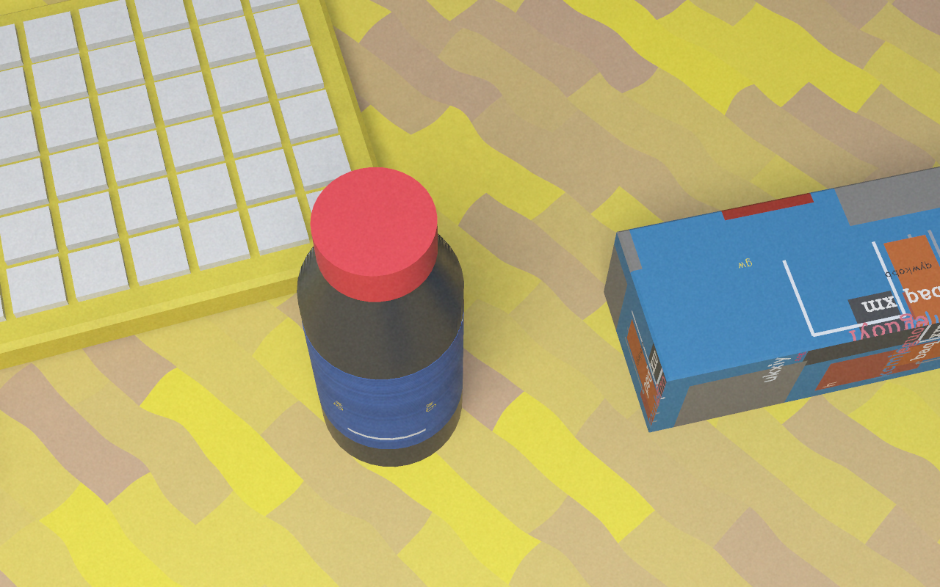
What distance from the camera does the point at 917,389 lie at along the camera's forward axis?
1.364ft

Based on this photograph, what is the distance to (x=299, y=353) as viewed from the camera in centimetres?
41.9

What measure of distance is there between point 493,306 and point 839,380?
0.358 feet

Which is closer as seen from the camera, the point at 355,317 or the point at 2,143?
the point at 355,317

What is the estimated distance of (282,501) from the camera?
0.396 m

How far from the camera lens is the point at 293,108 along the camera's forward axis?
44.1 centimetres

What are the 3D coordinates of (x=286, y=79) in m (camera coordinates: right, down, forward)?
(-0.062, -0.072, 0.447)

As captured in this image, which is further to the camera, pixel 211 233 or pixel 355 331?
pixel 211 233

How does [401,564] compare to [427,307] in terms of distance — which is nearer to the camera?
[427,307]

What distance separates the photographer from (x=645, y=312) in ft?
1.255

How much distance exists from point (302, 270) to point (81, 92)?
0.480 feet

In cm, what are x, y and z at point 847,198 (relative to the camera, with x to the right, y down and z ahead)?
(11.3, -2.9, 40.1)

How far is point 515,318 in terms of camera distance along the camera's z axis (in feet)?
1.396

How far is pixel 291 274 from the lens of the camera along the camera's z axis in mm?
417

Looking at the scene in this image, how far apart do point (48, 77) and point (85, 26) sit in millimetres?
24

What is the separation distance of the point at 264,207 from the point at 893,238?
0.632ft

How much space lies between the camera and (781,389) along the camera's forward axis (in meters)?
0.401

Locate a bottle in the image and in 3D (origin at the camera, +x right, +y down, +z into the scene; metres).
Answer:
[383,318], at (-0.021, 0.006, 0.326)
